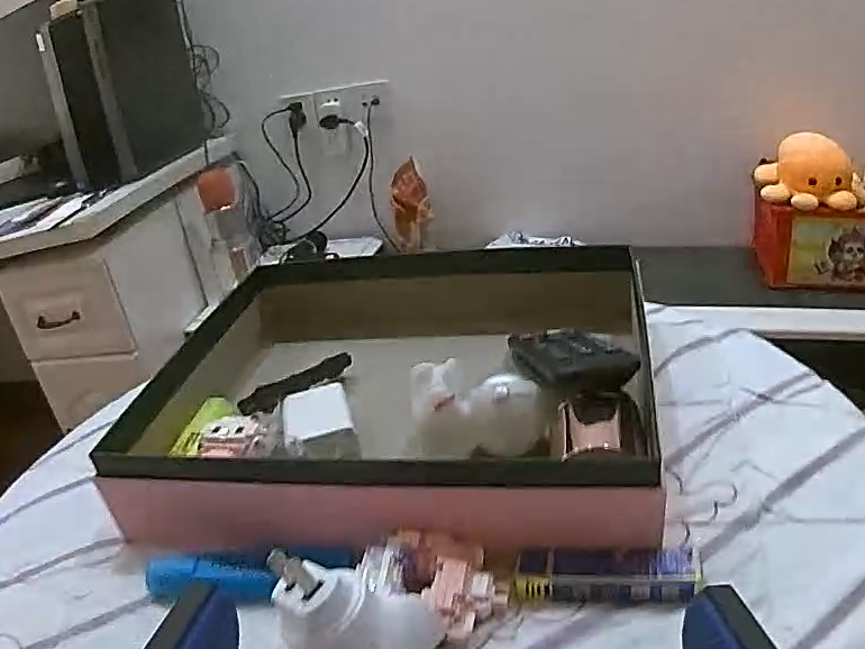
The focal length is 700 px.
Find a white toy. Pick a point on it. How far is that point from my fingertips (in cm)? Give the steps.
Where the fingertips would meet: at (461, 605), depth ≈ 12.9 cm
White toy: at (503, 418), depth ≈ 33.6 cm
Forward = object depth - fingertip depth = 33.6 - 12.9 = 20.7 cm
Right of the fingertips ≈ 2.2 cm
Down from the fingertips ≈ -3.5 cm
Distance = √(forward² + right² + down²) = √(20.7² + 2.2² + (-3.5)²) = 21.1 cm
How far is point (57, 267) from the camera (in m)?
1.040
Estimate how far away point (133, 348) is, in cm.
112.2
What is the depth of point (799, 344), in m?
1.046
